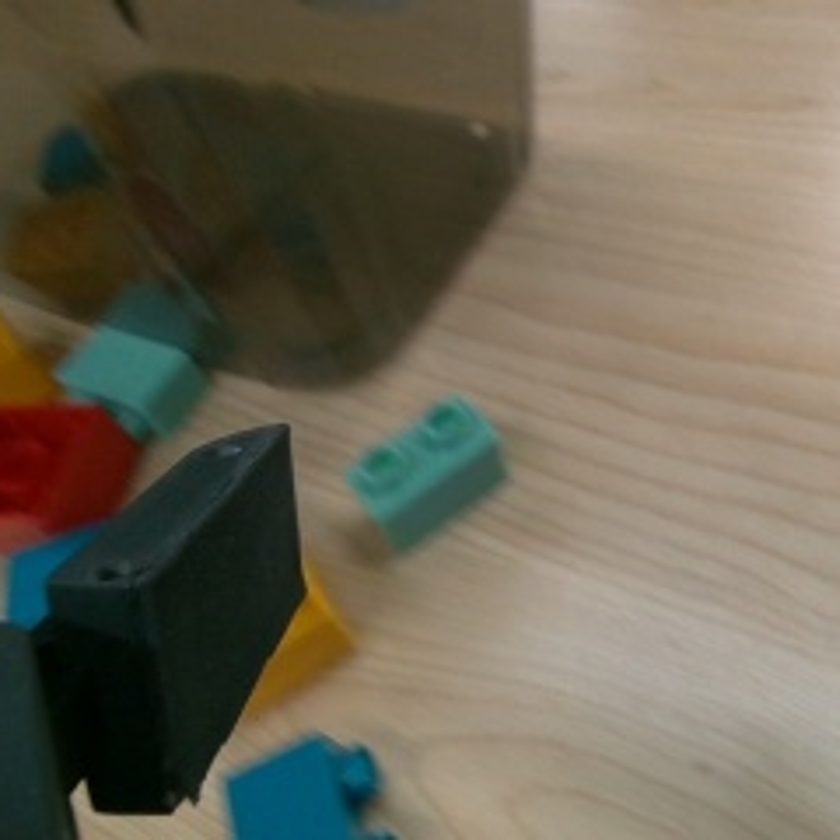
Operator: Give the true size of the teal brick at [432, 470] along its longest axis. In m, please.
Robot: 0.031
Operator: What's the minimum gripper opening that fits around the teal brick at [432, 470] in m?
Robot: 0.022
